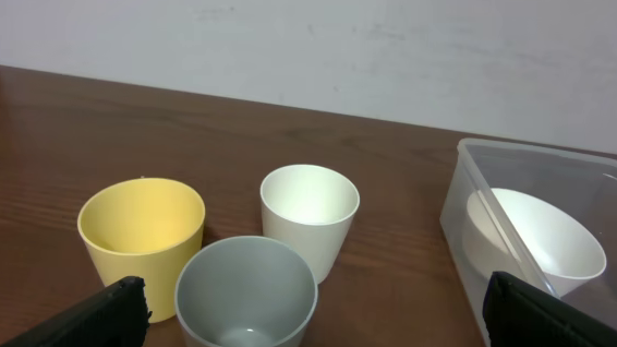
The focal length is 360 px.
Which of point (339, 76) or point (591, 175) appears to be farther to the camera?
point (339, 76)

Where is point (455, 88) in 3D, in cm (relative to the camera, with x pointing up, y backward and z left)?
(13.9, -57.7, -24.1)

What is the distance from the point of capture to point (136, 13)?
545 millimetres

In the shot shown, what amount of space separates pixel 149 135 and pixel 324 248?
0.32 metres

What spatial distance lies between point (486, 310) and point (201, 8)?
57.0 cm

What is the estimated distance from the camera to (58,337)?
0.222 feet

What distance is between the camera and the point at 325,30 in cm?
54.0

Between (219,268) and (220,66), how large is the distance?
43.7 centimetres

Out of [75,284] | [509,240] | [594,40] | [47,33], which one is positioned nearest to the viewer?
[509,240]

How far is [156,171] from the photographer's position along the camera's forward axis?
1.341ft

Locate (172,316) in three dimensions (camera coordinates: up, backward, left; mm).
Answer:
(-106, -263, 101)

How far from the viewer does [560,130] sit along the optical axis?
606 millimetres

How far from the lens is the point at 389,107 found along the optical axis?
601 millimetres

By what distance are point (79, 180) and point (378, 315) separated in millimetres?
334

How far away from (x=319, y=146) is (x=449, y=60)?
25.3 centimetres

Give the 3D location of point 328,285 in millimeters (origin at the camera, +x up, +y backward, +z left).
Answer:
(-96, -307, -17)

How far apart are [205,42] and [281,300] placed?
0.46 metres

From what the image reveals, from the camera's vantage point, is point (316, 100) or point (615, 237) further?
point (316, 100)

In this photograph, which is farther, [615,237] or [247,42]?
[247,42]

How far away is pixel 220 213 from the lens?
0.37 meters

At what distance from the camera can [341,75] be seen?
577mm

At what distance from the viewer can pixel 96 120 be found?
48.8 centimetres

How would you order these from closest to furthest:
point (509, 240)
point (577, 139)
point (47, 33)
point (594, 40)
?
point (509, 240) < point (594, 40) < point (47, 33) < point (577, 139)
